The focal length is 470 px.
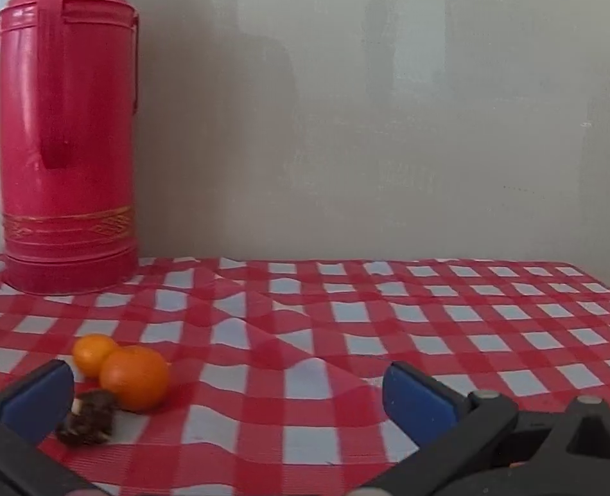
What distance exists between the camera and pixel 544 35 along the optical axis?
56.2 centimetres

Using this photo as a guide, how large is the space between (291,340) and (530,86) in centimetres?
48.3

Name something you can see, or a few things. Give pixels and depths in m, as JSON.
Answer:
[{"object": "tablecloth", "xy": [434, 329], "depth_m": 0.403}, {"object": "dark fruit", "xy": [88, 423], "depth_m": 0.213}]

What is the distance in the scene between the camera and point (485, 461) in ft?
0.25

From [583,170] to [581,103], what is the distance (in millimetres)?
97

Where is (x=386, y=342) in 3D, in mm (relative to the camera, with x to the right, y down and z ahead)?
(67, 74, 375)

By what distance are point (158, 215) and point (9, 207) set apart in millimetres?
193

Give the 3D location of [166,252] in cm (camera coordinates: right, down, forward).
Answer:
(-17.2, 0.6, 58.0)

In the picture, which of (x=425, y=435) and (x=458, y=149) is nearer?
(x=425, y=435)

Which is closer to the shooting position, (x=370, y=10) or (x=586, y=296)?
(x=586, y=296)

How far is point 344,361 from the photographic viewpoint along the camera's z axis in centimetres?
34.2

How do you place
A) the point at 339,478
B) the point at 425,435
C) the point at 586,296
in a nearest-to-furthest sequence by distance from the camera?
the point at 425,435 → the point at 339,478 → the point at 586,296

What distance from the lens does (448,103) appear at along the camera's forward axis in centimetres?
57.4

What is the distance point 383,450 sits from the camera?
24.6 cm

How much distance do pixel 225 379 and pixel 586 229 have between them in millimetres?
599

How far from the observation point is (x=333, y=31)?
538 millimetres

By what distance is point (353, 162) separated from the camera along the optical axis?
57.9cm

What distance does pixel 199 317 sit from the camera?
39.4cm
